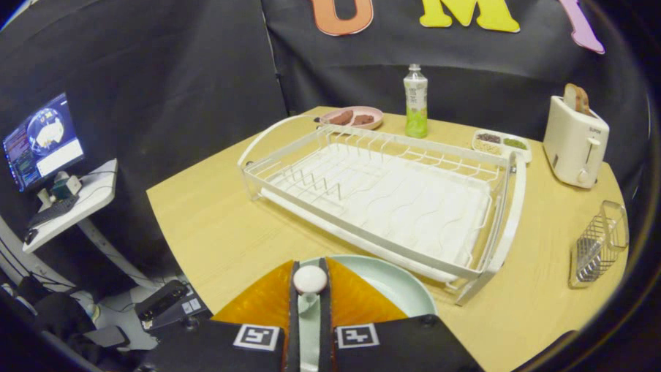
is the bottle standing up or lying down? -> The bottle is standing upright.
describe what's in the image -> A gripper with orange fingers is over a light wood table with a white dish rack, a toaster, a bottle, plates of food and a wire basket, with black curtains behind and a monitor on a small desk to the left.
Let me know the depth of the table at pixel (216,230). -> 13.3 inches or so.
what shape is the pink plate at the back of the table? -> It's round.
